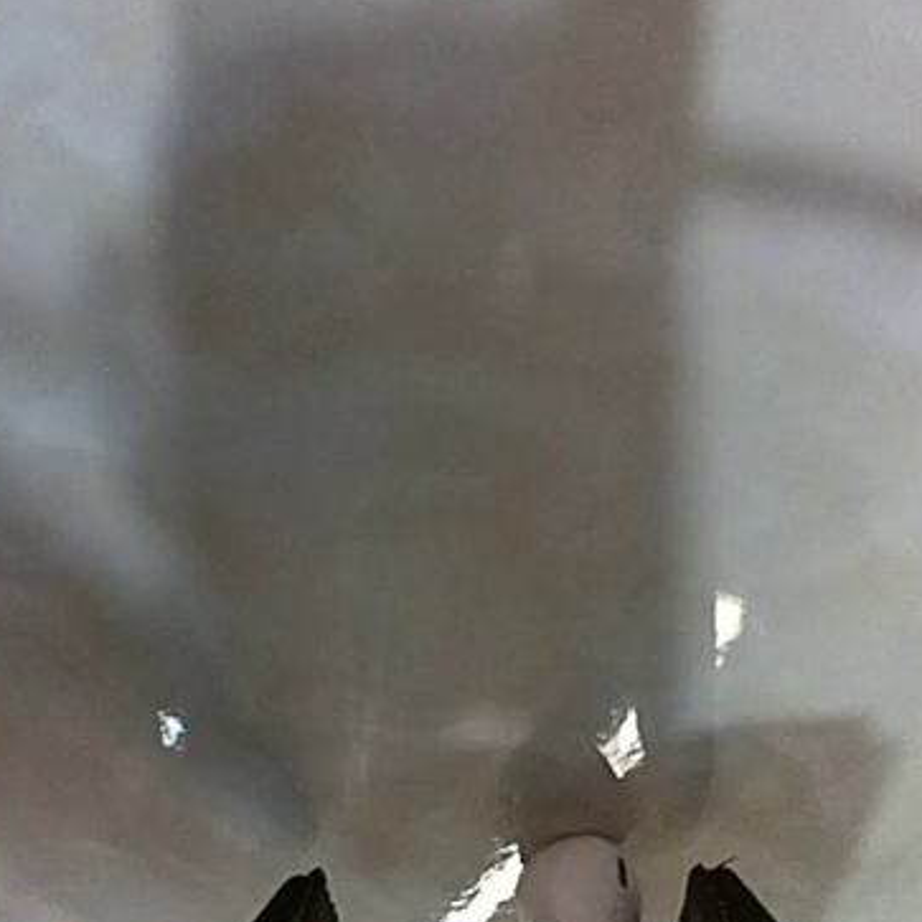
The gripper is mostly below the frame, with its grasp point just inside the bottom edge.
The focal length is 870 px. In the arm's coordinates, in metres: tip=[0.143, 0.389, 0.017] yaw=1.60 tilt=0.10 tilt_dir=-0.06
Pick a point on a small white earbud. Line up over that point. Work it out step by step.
Small white earbud: at (580, 900)
Spot straight below the gripper: (509, 902)
Gap right in the picture ~ 0.007 m
Gap up in the picture ~ 0.008 m
Picture right, in the arm's axes = (cos(yaw), sin(yaw)) = (cos(1.60), sin(1.60)) = (-0.029, 1.000)
Picture up, in the arm's axes = (-sin(yaw), cos(yaw)) = (-1.000, -0.029)
Move = gap right * picture right + gap up * picture up = 0.007 * (-0.029, 1.000) + 0.008 * (-1.000, -0.029) = (-0.008, 0.007) m
New position = tip + move = (0.143, 0.389) + (-0.008, 0.007) = (0.135, 0.396) m
Distance to move = sqrt((-0.008)**2 + 0.007**2) = 0.011 m
Already lined up (within 0.02 m)? 0.011 < 0.02, so yes
